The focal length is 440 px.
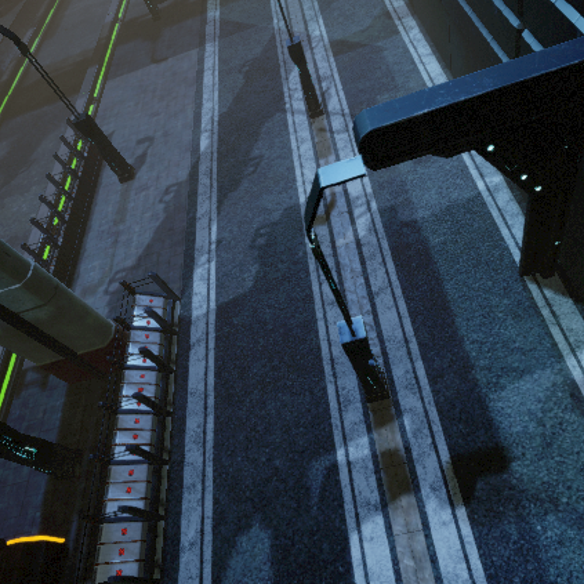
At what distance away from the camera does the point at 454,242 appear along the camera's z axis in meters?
11.1

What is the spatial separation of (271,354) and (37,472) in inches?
252

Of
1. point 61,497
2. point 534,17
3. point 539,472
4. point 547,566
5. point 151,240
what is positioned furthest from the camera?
point 151,240

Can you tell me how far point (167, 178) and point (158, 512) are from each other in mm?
11929

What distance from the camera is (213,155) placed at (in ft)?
56.9

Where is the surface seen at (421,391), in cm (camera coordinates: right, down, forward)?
(280, 215, 904)

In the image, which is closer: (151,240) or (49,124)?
(151,240)

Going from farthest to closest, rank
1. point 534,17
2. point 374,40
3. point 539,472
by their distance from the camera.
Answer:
point 374,40 → point 534,17 → point 539,472

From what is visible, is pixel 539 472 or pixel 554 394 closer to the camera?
pixel 539 472

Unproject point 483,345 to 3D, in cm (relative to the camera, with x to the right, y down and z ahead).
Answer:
(422, 119, 914)

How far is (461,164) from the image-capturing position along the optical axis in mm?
12684

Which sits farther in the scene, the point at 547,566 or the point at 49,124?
the point at 49,124

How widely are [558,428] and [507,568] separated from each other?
270 centimetres

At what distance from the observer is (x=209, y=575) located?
8.37 metres

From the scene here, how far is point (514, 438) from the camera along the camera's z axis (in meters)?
7.80

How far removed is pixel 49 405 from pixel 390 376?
9251 mm

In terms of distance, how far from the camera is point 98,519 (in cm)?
887

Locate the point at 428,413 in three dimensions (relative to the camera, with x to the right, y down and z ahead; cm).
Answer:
(286, 254, 870)

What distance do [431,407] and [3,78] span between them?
111ft

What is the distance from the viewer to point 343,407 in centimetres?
947

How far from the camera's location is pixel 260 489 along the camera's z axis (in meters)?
9.04

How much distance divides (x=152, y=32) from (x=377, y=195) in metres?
20.1

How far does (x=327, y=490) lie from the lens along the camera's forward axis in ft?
27.9
